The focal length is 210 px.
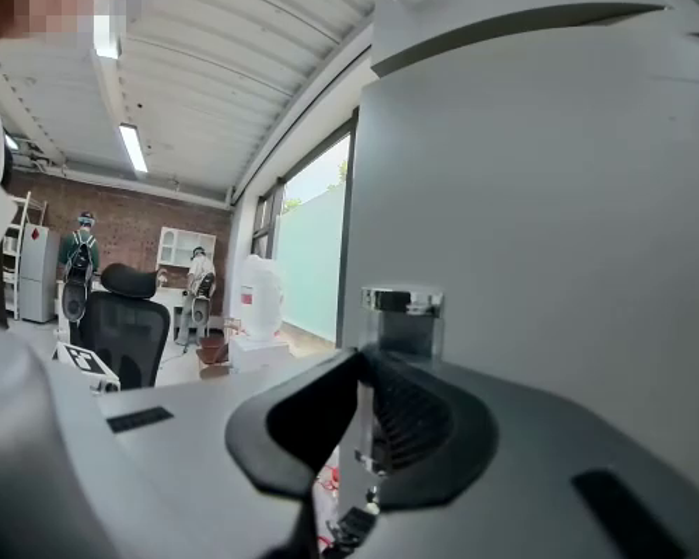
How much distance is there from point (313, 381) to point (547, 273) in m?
0.12

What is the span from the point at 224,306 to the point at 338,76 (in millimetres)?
4089

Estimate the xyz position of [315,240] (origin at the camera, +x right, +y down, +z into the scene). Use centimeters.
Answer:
(-30.5, -34.7, 187.8)

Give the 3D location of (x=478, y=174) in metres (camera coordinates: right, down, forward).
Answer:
(0.078, -0.063, 0.105)

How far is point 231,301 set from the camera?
3354 millimetres

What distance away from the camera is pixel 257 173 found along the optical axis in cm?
274.8

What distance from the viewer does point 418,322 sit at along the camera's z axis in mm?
102

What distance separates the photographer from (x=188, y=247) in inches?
137.89

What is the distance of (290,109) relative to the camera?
154.8cm

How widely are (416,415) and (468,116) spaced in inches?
7.04

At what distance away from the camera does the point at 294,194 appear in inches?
95.91

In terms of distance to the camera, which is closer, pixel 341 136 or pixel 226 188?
pixel 341 136

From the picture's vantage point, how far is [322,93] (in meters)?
1.33

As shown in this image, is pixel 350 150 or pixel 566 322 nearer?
pixel 566 322

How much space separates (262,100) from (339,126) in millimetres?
861

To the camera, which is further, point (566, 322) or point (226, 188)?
point (226, 188)

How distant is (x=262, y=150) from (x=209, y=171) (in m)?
1.54

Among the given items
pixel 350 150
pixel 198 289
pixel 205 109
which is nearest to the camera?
pixel 350 150

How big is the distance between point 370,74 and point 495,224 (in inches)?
65.05

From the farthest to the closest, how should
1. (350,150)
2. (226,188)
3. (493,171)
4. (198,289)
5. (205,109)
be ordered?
(226,188), (198,289), (205,109), (350,150), (493,171)

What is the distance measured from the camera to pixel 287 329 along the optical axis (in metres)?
2.24

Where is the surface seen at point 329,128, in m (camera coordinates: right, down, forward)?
(-0.213, -1.390, 1.677)

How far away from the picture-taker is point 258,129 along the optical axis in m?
2.06
